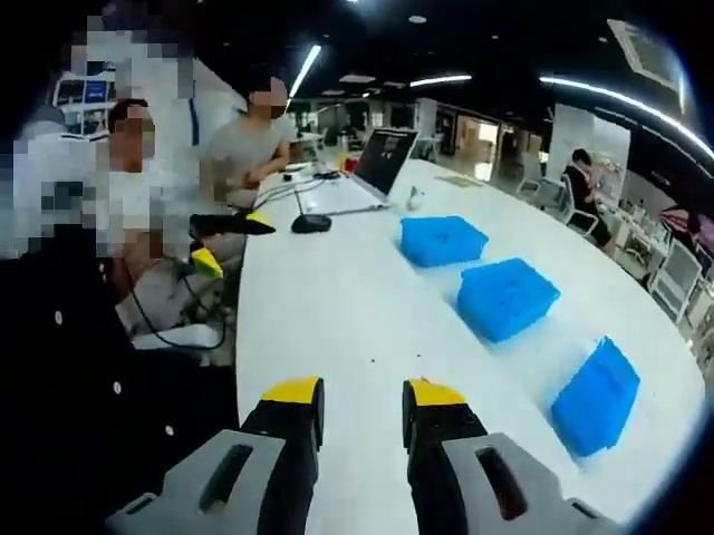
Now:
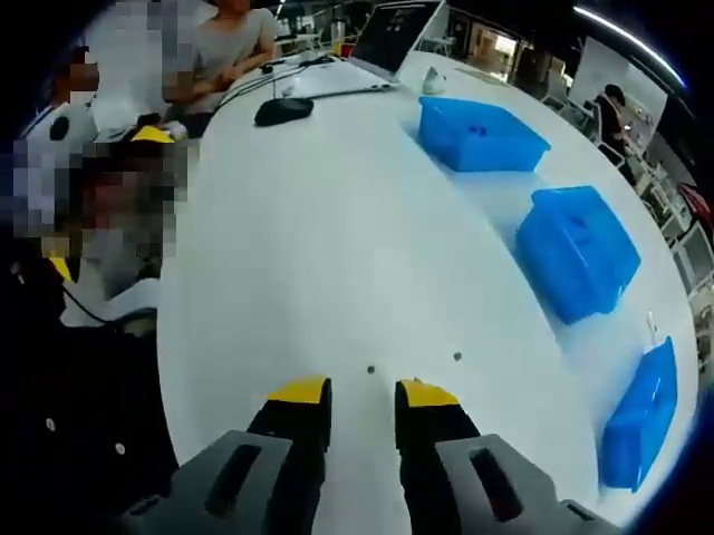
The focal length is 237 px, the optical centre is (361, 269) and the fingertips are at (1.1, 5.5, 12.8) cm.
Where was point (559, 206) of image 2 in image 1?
[487, 276]
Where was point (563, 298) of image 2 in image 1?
[488, 327]
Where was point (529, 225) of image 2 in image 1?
[463, 292]
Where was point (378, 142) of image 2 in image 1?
[374, 251]
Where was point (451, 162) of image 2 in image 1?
[421, 262]
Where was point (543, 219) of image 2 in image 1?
[474, 286]
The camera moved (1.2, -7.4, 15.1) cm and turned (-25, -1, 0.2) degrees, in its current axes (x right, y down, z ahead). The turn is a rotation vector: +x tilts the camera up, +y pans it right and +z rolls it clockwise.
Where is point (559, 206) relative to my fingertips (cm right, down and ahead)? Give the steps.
In image 1: (487, 276)
Lens distortion: too large to triangulate
Depth ≈ 17.5 cm
Right of the camera ≈ 20.5 cm
Down from the camera ≈ -6.5 cm
From the fingertips = (right, down, depth) - fingertips = (20.5, -6.5, 17.5) - (1.1, 5.5, 12.8) = (19.4, -12.0, 4.7) cm
Would closing now pinch that exact spot? no
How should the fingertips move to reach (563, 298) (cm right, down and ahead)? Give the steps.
In image 1: (488, 327)
Lens distortion: too large to triangulate
Depth ≈ 14.5 cm
Right of the camera ≈ 17.1 cm
Down from the camera ≈ 2.4 cm
From the fingertips = (right, down, depth) - fingertips = (17.1, 2.4, 14.5) - (1.1, 5.5, 12.8) = (16.0, -3.1, 1.7) cm
Would closing now pinch that exact spot? no
